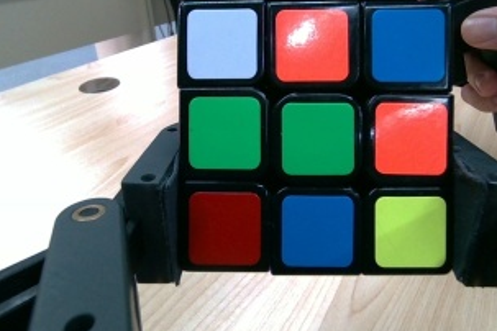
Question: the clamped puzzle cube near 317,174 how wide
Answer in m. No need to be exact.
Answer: About 0.06 m

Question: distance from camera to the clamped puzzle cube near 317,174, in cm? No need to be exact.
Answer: About 8 cm

